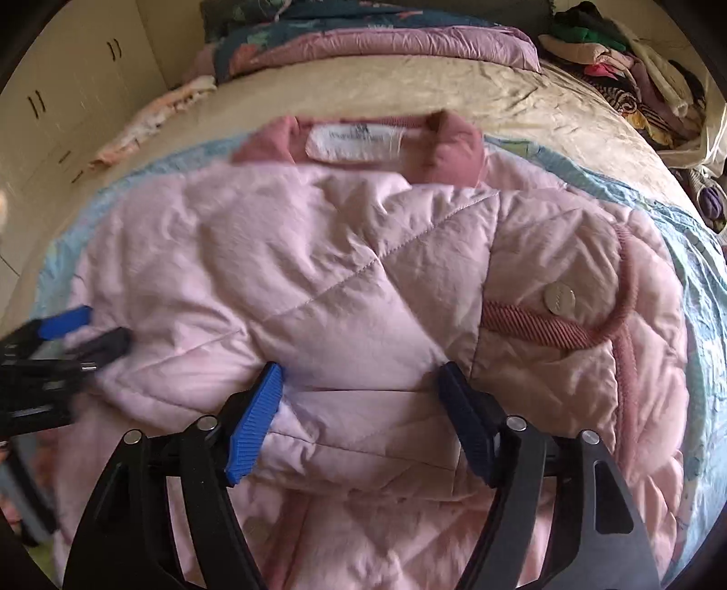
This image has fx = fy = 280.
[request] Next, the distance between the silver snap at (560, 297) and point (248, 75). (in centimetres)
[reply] approx. 115.8 centimetres
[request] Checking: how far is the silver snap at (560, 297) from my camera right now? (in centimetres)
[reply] approx. 9.0 centimetres
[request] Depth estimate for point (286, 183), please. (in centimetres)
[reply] approx. 13.0 centimetres
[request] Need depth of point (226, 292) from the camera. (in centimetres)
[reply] approx. 10.5 centimetres
